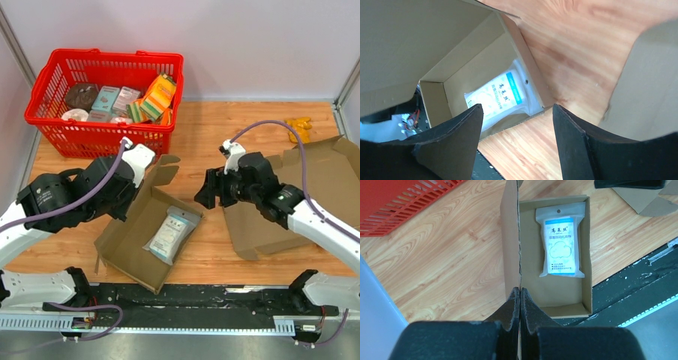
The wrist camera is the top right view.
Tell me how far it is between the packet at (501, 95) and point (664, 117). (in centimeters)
24.4 cm
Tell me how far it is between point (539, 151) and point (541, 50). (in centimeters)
19.1 cm
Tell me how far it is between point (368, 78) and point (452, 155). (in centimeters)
28.0 cm
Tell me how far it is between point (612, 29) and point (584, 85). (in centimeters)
9.7 cm
